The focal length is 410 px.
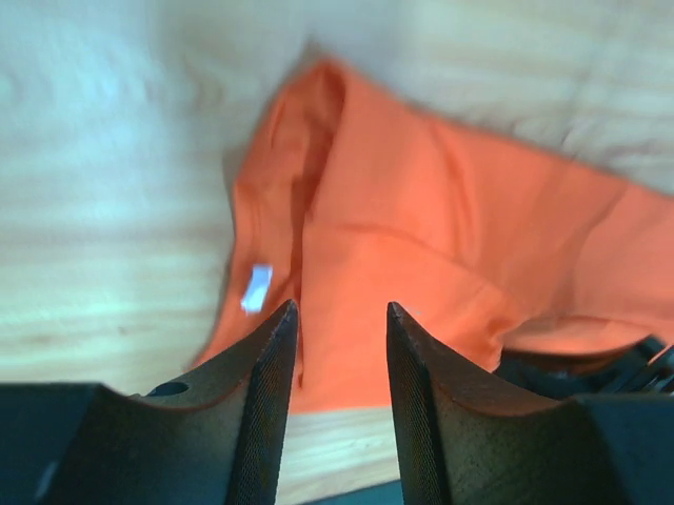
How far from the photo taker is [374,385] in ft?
1.014

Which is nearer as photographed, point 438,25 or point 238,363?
point 238,363

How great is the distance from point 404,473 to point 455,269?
150mm

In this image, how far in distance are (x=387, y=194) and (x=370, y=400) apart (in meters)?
0.189

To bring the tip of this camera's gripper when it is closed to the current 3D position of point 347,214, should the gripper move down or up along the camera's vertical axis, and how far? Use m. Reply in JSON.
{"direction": "up", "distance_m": 0.040}

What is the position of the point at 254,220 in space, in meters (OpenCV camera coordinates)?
(-0.045, -0.017, 0.205)

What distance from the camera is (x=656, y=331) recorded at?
413 mm

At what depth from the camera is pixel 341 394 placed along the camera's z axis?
299 mm

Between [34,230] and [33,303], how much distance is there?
42 mm

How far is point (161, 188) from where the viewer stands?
0.608 feet

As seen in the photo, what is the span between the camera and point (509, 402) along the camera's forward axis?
0.220 feet

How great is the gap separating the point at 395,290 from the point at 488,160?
8.6cm

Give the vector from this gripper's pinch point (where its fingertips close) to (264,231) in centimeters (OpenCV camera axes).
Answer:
(-4.0, -3.3, 6.2)

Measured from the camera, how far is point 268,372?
0.089 metres

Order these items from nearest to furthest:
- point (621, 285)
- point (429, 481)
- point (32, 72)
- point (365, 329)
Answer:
point (429, 481), point (32, 72), point (365, 329), point (621, 285)

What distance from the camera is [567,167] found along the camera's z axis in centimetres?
24.2

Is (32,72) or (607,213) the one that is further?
(607,213)

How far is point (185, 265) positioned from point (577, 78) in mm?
231

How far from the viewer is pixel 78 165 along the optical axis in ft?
0.554

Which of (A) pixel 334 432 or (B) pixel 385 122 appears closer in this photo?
(B) pixel 385 122

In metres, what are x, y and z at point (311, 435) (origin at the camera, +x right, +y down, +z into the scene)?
(-0.027, 0.148, 0.336)

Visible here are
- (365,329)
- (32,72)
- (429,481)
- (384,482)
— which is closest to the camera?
(429,481)

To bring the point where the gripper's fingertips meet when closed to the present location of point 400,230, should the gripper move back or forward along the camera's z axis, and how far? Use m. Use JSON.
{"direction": "forward", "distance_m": 0.061}

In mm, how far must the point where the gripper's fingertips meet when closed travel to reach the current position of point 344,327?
107

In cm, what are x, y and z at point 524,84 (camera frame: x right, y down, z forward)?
(9.4, -8.9, 21.2)

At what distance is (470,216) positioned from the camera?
0.746 ft

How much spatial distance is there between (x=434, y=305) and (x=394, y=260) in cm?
5.5
